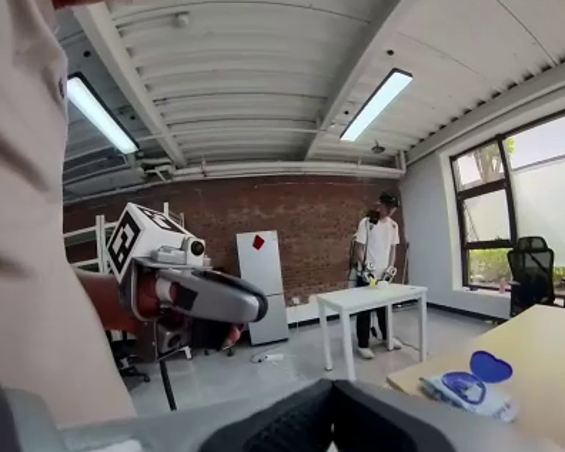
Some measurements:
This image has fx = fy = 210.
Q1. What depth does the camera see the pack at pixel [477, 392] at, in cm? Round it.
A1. 24

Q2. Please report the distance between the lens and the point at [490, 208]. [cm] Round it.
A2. 242

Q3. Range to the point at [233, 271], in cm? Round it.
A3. 359

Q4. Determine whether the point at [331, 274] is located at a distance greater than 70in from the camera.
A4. yes

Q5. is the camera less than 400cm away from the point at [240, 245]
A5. yes

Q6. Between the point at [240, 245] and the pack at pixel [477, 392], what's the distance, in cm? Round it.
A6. 293

